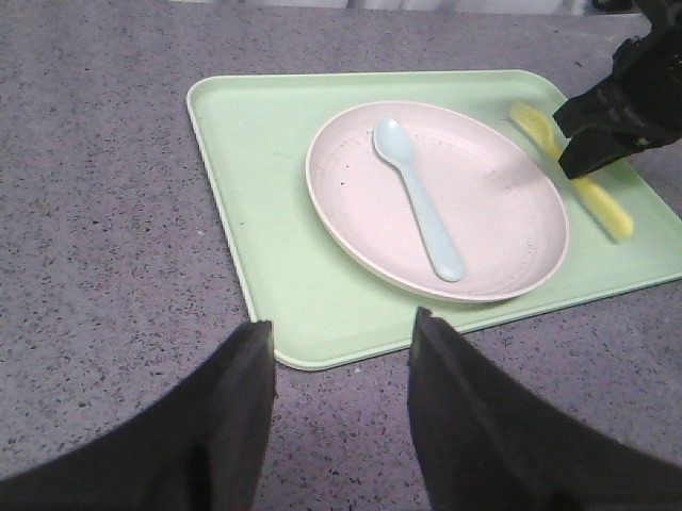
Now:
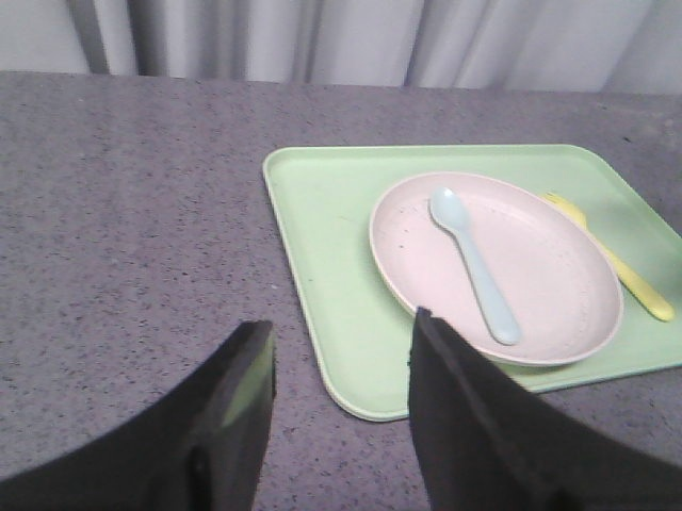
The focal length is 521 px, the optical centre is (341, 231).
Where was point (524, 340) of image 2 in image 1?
[469, 275]
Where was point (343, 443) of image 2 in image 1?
[277, 396]
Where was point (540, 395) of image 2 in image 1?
[485, 332]
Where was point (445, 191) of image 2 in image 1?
[390, 121]
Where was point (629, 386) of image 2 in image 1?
[574, 318]
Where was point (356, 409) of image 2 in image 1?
[290, 359]
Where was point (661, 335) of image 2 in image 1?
[607, 265]
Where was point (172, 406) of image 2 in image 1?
on the gripper
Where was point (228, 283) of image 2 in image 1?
[147, 231]
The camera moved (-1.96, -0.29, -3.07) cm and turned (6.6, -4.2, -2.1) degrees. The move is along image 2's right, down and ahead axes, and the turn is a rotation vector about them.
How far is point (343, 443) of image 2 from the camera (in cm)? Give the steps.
Match in image 1: (277, 396)
Lens distortion: small
Corrected for the turn = (277, 396) rotated by (-6.6, 4.2, 2.1) degrees = (306, 462)
Shift in x = 306 - 343 = -37 px
Pixels from centre = 306 - 341 = -35 px
Depth = (focal length * move right - pixels from centre * move ahead) / shift = (521 * (-1.96) - (-35) * (-3.07)) / (-37) = (-1021.16 - 107.45) / (-37) = -1128.61 / (-37) = 30.5 cm
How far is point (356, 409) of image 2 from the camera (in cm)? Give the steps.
Match in image 1: (290, 359)
Lens distortion: small
Corrected for the turn = (290, 359) rotated by (-6.6, 4.2, 2.1) degrees = (321, 423)
Shift in x = 321 - 356 = -35 px
Pixels from centre = 321 - 341 = -20 px
Depth = (focal length * move right - pixels from centre * move ahead) / shift = (521 * (-1.96) - (-20) * (-3.07)) / (-35) = (-1021.16 - 61.4) / (-35) = -1082.56 / (-35) = 30.9 cm
